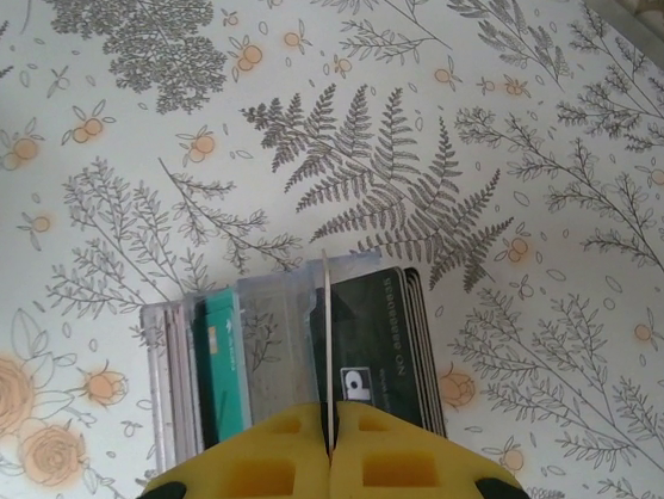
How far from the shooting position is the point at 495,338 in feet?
0.80

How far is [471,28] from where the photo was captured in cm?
27.5

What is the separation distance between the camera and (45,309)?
230 mm

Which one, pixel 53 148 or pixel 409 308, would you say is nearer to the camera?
pixel 409 308

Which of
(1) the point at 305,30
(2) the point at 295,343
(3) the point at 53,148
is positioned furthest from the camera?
(1) the point at 305,30

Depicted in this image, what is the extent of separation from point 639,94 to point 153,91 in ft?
0.92

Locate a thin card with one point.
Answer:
(327, 322)

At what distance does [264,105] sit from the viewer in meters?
0.26

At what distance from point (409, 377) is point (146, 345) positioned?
15.4cm

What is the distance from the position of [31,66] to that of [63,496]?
225mm

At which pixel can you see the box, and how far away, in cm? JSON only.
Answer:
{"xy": [153, 369], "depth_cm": 22.7}

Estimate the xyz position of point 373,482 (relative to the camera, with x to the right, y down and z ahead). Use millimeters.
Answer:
(6, 35, 70)

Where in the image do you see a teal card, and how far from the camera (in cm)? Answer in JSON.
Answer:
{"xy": [223, 359], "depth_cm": 16.7}

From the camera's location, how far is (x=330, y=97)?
0.26 meters

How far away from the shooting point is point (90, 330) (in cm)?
23.0

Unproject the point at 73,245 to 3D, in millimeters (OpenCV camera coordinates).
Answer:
(-134, -2, 237)

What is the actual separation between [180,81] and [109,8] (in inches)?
2.46

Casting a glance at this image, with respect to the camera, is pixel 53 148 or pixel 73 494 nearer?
pixel 73 494

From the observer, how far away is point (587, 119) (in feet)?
0.88

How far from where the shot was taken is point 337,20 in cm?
27.0
